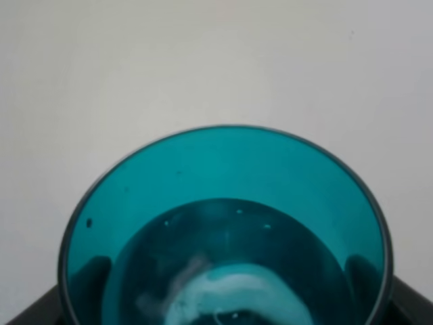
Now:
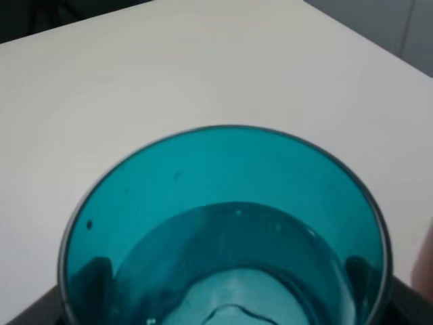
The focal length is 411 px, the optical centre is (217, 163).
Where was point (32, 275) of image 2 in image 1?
[60, 152]
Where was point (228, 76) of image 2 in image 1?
out of view
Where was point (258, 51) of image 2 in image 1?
out of view
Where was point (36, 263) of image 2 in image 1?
[67, 140]
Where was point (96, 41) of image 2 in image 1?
out of view
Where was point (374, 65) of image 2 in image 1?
out of view
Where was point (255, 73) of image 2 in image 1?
out of view
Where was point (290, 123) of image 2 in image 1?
[396, 45]
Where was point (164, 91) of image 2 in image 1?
out of view
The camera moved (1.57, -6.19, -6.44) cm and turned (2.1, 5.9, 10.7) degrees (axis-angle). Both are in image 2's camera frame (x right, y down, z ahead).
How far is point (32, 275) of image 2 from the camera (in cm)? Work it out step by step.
Match in image 1: (60, 152)
Lens distortion: small
Corrected for the turn = (60, 152) rotated by (-2.1, -5.9, -10.7) degrees = (12, 202)
Disparity in y = 202 - 275 = -73 px
Pixels from centre = 202 - 163 = 39 px
Depth = (focal length · move down - pixels from centre · move ahead) / disparity = (411 · (-6.19) - 39 · (-6.44)) / (-73) = (-2544.09 - (-251.16)) / (-73) = -2292.93 / (-73) = 31.4 cm
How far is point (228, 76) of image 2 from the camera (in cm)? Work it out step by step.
Match in image 1: out of view, so can't triangulate
Estimated depth ≈ 46.6 cm
